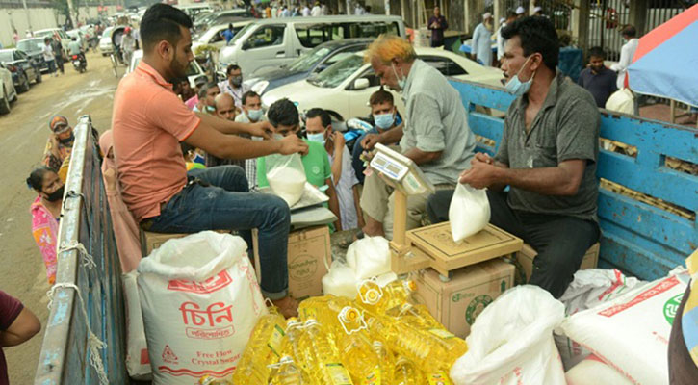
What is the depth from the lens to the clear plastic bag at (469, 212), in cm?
268.6
